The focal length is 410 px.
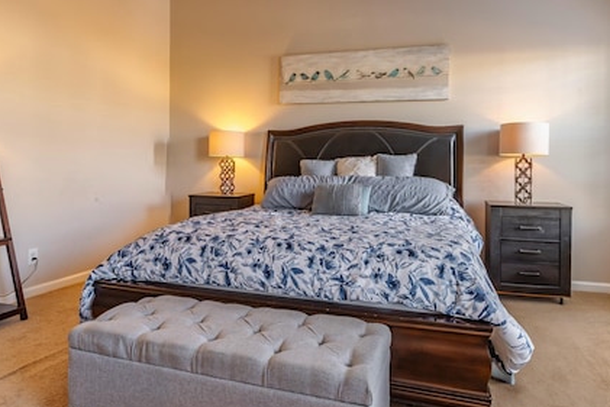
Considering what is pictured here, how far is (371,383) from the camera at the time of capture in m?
1.30

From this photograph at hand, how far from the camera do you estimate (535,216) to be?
3.22 m

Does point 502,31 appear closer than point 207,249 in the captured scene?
No

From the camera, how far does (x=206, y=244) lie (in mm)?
2153

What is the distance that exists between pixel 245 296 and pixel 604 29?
3.75 metres

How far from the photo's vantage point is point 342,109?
13.5ft

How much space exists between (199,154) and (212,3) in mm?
1677

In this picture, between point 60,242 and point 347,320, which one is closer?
point 347,320

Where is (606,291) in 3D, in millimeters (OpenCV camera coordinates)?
(2633, 763, 3512)

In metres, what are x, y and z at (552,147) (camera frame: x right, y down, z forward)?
(2.23, -0.51, 3.56)

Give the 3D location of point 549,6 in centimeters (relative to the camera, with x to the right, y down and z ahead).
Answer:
(220, -177, 347)

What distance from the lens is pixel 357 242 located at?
202 cm

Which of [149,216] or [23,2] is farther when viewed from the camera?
[149,216]

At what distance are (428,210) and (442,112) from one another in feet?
4.16

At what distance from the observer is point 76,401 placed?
1.70m

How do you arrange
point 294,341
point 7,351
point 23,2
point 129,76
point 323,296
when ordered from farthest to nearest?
point 129,76
point 23,2
point 7,351
point 323,296
point 294,341

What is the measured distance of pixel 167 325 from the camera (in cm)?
167

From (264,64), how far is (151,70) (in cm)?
123

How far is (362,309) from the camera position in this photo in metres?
1.83

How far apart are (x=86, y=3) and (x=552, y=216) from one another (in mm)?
4365

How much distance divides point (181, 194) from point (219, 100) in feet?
3.81

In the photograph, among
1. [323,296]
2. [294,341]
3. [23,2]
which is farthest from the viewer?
[23,2]

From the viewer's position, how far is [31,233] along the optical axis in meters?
3.33
